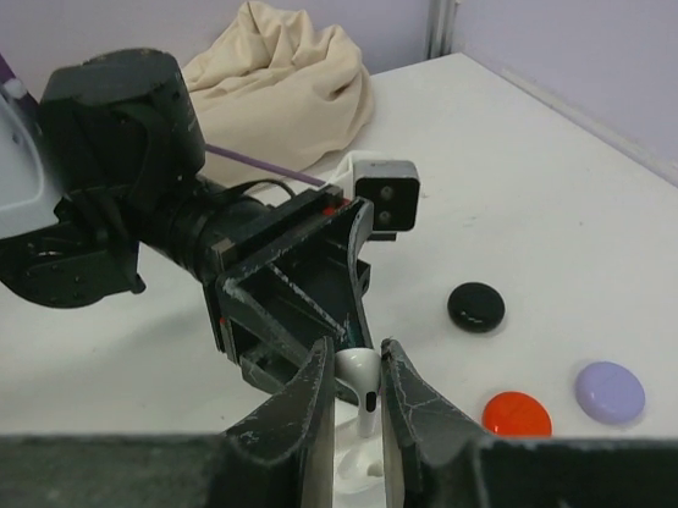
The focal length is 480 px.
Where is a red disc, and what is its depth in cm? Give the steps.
Location: (517, 414)
Opposite edges: (483, 413), (547, 413)
Span in the image = 547 - 483 = 64 px
Physical span ≈ 4.6 cm
Distance from the camera = focal length * physical span / span in the image = 480 * 4.6 / 64 = 34.5 cm
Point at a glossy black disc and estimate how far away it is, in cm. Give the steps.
Location: (477, 307)
Opposite edges: (447, 307), (505, 307)
Span in the image = 505 - 447 = 58 px
Physical span ≈ 4.8 cm
Distance from the camera = focal length * physical span / span in the image = 480 * 4.8 / 58 = 39.7 cm
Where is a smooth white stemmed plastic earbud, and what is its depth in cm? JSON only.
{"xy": [364, 381], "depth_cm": 14.4}
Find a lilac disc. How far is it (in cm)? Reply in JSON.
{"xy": [611, 392], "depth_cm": 35.3}
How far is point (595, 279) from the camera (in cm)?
45.0
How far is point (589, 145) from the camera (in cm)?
59.5
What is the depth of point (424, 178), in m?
0.544
